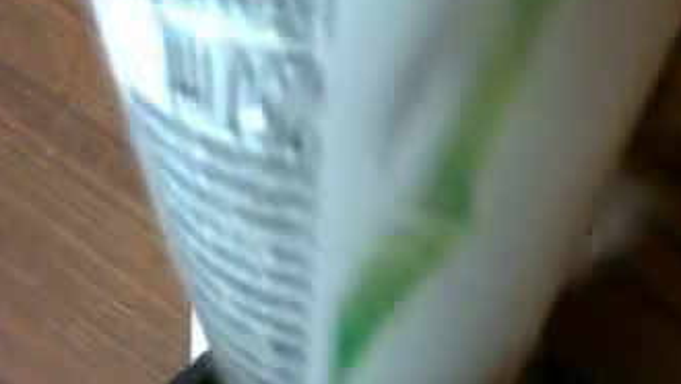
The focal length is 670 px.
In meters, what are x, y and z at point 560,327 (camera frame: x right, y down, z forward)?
(0.031, 0.019, 0.095)

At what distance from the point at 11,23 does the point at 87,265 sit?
2.03 inches

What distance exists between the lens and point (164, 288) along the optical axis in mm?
135

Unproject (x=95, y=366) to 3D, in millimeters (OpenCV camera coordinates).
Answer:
(-57, 40, 164)

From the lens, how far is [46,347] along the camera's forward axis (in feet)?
0.562

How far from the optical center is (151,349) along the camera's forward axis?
149 mm

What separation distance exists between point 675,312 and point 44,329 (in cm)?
14.2

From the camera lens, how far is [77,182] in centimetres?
13.2

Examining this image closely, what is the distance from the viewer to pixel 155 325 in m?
0.144

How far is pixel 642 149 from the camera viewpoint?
7.6 centimetres

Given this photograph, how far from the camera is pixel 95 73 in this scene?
0.115 m

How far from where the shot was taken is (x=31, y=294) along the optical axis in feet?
0.531

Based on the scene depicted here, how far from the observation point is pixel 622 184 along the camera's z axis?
0.080 m

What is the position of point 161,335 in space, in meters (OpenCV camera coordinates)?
(-0.037, 0.029, 0.144)

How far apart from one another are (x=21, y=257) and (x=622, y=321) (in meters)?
0.128
